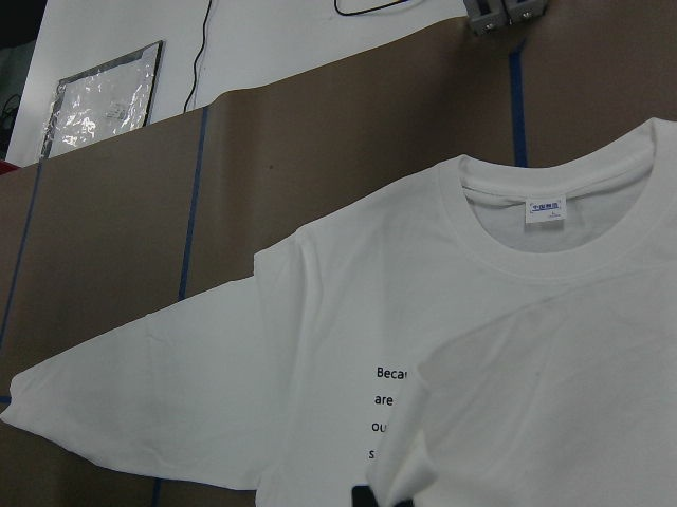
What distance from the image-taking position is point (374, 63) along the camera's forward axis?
1.735 feet

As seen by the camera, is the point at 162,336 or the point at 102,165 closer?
the point at 162,336

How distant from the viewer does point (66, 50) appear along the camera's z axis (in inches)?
44.76

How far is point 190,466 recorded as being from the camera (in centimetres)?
51.3

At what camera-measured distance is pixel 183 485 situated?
51.3cm

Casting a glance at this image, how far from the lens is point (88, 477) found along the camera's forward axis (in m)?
0.589

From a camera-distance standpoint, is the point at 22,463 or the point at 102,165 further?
the point at 102,165

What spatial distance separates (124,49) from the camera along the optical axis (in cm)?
100.3

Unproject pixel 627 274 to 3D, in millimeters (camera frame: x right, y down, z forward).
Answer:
(206, 16, 349)

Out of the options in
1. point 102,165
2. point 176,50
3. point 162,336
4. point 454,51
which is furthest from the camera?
point 176,50

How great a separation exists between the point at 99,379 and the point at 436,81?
1.765 ft

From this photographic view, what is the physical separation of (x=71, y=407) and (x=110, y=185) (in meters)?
0.314

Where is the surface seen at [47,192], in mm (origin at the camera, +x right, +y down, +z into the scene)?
(-489, -99, 815)

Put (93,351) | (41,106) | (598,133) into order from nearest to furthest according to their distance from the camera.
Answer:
(598,133)
(93,351)
(41,106)

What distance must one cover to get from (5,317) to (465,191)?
0.746m

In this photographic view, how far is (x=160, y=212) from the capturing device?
64.9cm

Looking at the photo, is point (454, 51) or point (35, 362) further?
point (35, 362)

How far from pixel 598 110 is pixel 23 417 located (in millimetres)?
782

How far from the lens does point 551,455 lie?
29.6 cm

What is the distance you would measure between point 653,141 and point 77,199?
2.475 feet

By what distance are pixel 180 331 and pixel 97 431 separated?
170 mm

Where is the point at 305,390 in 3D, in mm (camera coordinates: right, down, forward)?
(-33, 132, 467)

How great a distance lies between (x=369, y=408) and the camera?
0.429 m
